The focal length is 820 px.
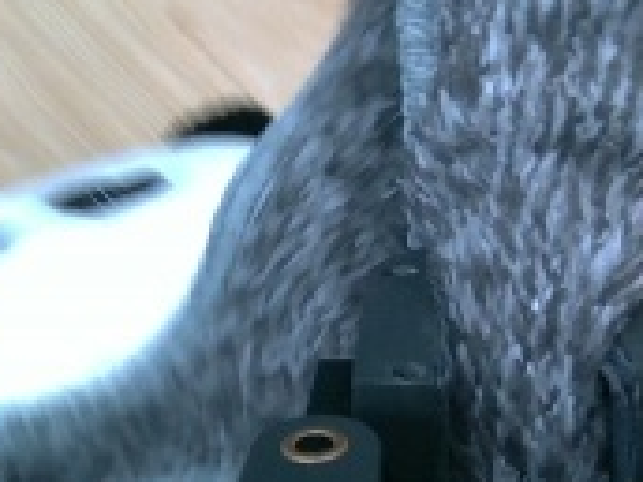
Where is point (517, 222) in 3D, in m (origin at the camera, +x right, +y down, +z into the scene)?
(0.021, -0.002, 0.083)

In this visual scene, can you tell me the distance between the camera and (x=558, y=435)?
7.7 cm

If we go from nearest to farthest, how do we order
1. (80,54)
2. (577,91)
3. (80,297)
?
(577,91) → (80,297) → (80,54)

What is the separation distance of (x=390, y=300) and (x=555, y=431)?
0.074 feet

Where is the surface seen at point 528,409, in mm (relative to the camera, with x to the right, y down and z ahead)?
(21, 17, 78)

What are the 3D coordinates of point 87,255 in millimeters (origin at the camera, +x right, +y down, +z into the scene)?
(-50, 3, 185)

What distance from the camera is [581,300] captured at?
8.0cm

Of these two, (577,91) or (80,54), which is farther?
(80,54)

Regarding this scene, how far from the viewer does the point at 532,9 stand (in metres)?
0.084

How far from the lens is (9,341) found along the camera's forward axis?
180 millimetres

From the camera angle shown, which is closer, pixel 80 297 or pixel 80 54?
pixel 80 297

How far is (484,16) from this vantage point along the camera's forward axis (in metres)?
0.085

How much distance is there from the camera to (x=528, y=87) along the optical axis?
8.4 cm

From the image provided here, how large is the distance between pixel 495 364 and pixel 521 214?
0.052ft

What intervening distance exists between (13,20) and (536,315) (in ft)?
1.274

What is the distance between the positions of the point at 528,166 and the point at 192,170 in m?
0.128

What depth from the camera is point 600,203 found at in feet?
0.270

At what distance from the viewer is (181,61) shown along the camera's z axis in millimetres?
354

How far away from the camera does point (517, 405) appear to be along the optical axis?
7.9 centimetres

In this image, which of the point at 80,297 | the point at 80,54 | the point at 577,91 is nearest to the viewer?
the point at 577,91

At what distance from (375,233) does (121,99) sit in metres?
0.278
